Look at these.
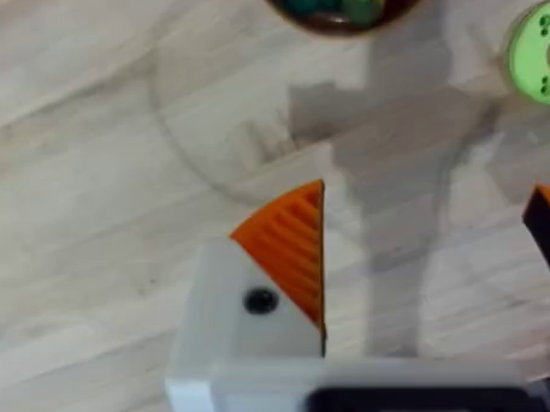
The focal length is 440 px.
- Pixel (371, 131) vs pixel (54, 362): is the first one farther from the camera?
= no
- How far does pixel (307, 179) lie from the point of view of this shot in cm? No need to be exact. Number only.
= 44
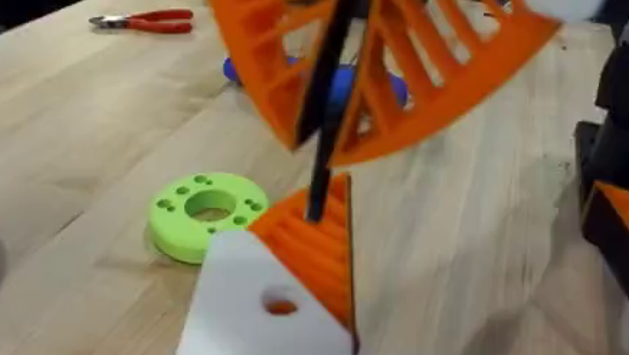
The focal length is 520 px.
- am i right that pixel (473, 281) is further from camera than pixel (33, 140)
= no
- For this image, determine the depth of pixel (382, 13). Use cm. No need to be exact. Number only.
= 13
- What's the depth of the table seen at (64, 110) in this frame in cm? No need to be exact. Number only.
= 54
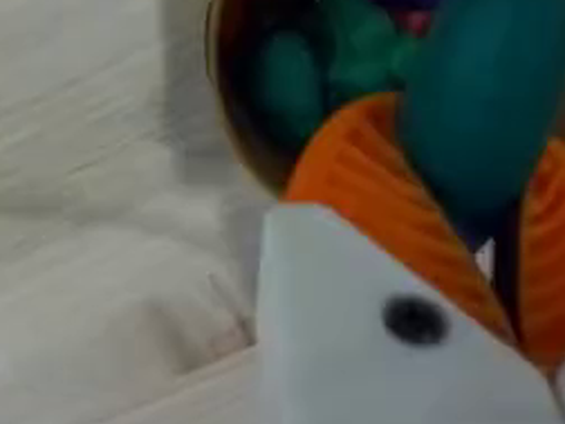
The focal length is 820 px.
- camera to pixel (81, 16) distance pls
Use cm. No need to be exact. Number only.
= 35
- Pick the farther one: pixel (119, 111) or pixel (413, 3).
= pixel (119, 111)
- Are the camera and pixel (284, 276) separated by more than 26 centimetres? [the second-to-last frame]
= no
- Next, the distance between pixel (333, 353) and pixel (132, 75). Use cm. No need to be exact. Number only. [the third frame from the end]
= 36
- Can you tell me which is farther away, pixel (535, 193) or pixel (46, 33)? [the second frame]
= pixel (46, 33)
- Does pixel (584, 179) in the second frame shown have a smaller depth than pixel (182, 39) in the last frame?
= no
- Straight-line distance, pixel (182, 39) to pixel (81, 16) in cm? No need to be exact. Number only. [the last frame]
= 5
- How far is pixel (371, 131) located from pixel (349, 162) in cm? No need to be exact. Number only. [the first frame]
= 4
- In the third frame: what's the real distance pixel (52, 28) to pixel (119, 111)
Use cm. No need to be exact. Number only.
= 5
